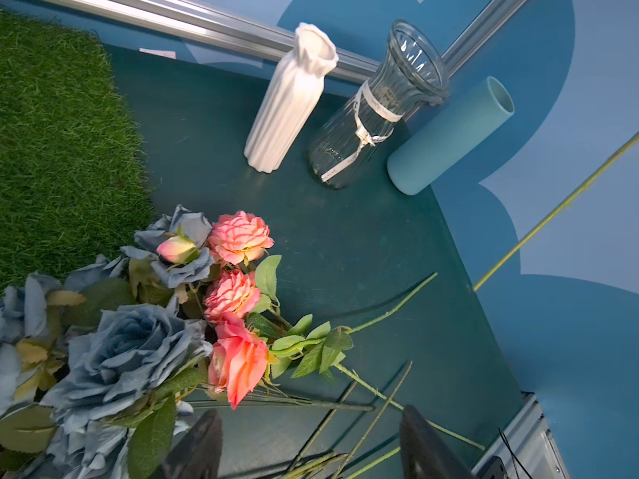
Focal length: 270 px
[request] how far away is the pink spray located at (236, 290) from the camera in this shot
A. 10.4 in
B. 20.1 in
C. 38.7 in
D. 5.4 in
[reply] A
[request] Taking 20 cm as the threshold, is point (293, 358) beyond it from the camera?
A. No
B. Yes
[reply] B
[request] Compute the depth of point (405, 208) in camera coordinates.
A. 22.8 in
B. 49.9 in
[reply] A
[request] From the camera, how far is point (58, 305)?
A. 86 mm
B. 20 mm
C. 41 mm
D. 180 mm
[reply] D
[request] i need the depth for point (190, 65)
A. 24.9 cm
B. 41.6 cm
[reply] B
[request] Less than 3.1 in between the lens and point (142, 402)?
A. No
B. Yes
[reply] A
